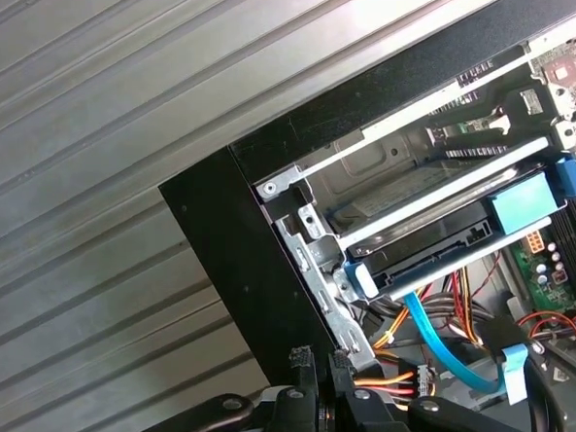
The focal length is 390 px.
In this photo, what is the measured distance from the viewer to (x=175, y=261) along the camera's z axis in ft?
1.139

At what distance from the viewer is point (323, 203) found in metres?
0.333

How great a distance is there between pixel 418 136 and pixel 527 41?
0.558 feet

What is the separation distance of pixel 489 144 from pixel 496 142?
10 mm

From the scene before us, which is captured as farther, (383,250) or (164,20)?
(164,20)

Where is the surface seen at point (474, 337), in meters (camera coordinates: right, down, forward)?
(0.137, 0.089, 0.280)

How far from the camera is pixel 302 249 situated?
0.559 feet

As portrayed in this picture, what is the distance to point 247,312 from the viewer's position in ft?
0.557

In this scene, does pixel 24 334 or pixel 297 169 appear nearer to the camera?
pixel 297 169

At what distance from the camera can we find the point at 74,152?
0.335m

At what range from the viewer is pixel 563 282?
326 millimetres

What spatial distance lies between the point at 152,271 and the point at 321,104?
0.835ft

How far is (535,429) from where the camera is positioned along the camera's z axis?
0.233 meters

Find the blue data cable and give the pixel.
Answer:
(437, 346)

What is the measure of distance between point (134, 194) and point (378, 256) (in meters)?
0.239

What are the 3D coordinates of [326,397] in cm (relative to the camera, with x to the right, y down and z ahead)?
(1.3, 6.1, 12.8)

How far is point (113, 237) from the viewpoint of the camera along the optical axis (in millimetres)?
345

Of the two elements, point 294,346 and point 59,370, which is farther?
point 59,370
